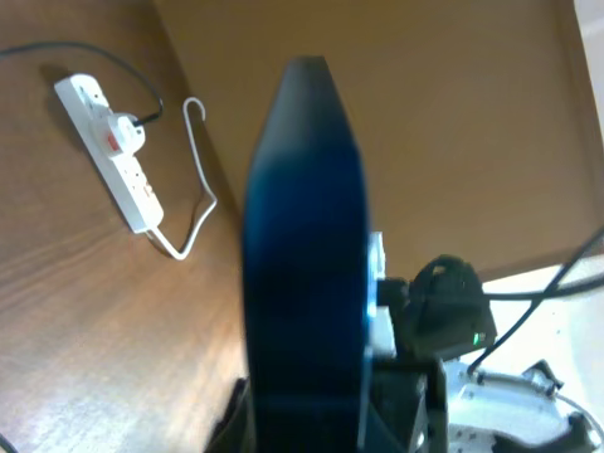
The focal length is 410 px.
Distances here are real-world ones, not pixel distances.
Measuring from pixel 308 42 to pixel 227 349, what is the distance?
2.127 feet

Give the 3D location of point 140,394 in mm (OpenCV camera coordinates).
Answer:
(-182, 190, 462)

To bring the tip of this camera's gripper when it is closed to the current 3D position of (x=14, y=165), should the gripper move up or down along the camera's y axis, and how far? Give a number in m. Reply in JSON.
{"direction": "up", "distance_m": 0.093}

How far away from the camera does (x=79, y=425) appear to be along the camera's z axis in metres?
0.374

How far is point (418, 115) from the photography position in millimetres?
885

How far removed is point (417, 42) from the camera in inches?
33.45

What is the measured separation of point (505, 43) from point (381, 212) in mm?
433

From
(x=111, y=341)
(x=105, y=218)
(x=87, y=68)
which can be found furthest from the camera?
(x=87, y=68)

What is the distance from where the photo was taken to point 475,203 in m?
0.922

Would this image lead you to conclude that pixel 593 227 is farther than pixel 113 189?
Yes

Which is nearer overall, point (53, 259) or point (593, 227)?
point (53, 259)

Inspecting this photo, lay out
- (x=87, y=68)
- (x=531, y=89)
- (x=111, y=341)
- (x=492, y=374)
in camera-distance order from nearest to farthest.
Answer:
1. (x=492, y=374)
2. (x=111, y=341)
3. (x=87, y=68)
4. (x=531, y=89)

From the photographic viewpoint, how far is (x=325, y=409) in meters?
0.055

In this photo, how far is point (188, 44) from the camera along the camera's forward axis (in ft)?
2.995

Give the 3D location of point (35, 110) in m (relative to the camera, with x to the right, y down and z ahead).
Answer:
(-0.288, -0.126, 0.444)

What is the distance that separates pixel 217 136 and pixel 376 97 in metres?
0.372

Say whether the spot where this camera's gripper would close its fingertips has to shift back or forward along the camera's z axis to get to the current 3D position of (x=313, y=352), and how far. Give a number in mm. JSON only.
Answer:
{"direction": "back", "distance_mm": 42}

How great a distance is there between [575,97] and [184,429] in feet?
3.114

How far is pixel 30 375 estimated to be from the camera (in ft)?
1.130

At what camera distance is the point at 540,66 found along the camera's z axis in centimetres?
82.9

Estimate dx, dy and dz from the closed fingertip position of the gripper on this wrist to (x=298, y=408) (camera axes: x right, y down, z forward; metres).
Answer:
(-0.001, -0.009, -0.040)

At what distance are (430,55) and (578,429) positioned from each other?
722mm

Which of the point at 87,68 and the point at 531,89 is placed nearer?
the point at 87,68

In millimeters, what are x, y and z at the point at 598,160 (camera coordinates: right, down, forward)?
(641, -143, 861)

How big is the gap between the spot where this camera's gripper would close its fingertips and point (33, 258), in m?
0.382

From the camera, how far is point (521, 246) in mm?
935

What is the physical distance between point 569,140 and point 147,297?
0.884m
